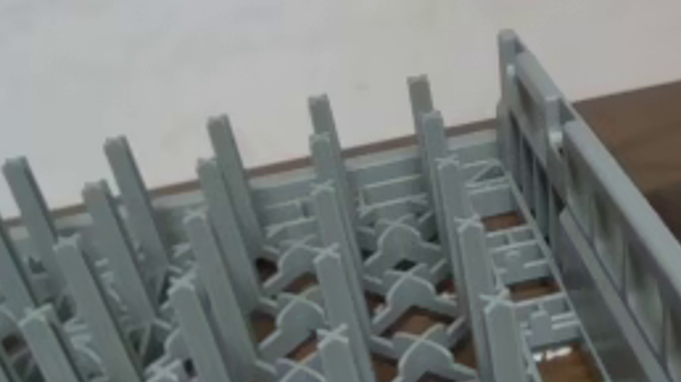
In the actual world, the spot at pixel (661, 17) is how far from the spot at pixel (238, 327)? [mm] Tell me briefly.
That's roughly 392 mm.
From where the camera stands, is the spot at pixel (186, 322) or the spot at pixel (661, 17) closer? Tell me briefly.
It's the spot at pixel (186, 322).
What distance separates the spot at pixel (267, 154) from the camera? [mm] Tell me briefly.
I'd estimate 630 mm.
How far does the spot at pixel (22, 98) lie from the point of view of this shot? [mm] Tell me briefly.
Close to 608 mm.
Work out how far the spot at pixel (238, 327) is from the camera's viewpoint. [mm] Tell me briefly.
The camera is 390 mm from the spot at pixel (238, 327).
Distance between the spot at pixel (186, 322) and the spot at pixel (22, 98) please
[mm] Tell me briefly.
Roughly 336 mm.
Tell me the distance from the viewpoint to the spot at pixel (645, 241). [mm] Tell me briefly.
Roughly 263 mm from the viewpoint.
